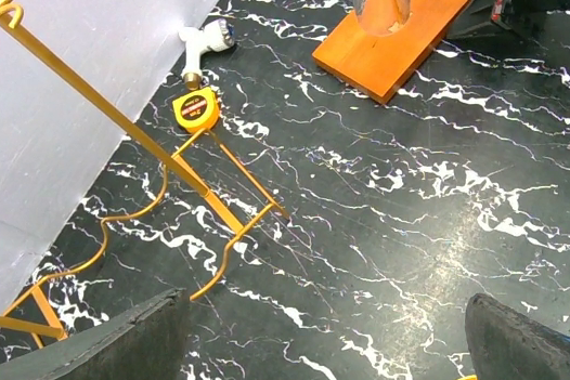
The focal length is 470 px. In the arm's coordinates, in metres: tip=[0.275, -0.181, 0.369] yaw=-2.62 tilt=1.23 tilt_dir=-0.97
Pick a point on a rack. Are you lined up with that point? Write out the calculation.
Rack: pixel (1, 12)
Going straight down, the gripper lands at: (406, 377)
Offset right in the image ≈ -0.196 m
Offset up in the image ≈ 0.182 m
Image right, in the arm's axes = (cos(yaw), sin(yaw)) = (cos(-2.62), sin(-2.62)) = (-0.867, -0.498)
Image up, in the arm's axes = (-sin(yaw), cos(yaw)) = (0.498, -0.867)
Move = offset right × image right + offset up × image up = -0.196 × (-0.867, -0.498) + 0.182 × (0.498, -0.867) = (0.261, -0.060) m
Goal = tip + move = (0.275, -0.181) + (0.261, -0.060) = (0.536, -0.241) m
Length of the move = √(0.261² + (-0.060)²) = 0.268 m
Lined up (within 0.02 m)? 0.268 ≥ 0.02, so no
